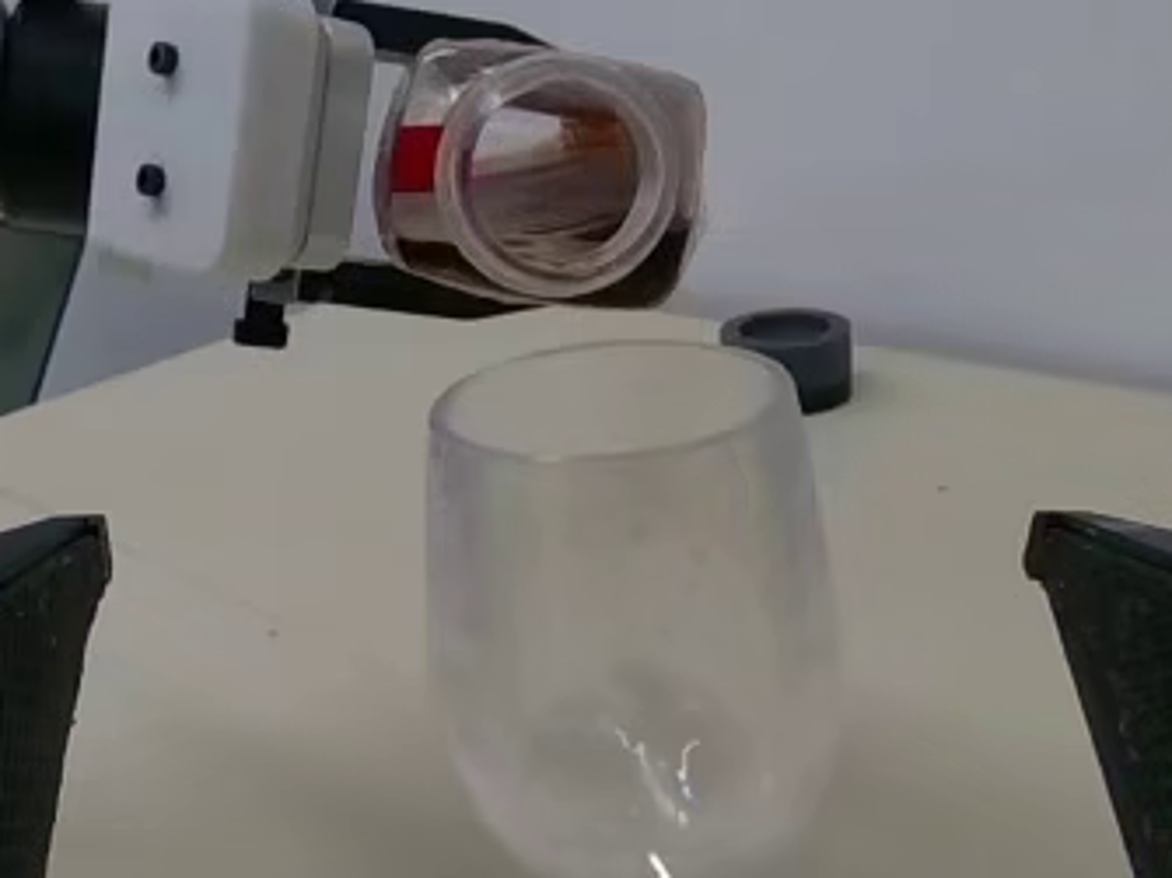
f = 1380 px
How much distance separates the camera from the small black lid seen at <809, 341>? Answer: About 0.665 m
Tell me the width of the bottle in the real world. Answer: About 0.060 m
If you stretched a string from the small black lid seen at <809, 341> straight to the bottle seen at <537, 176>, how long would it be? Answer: About 0.444 m
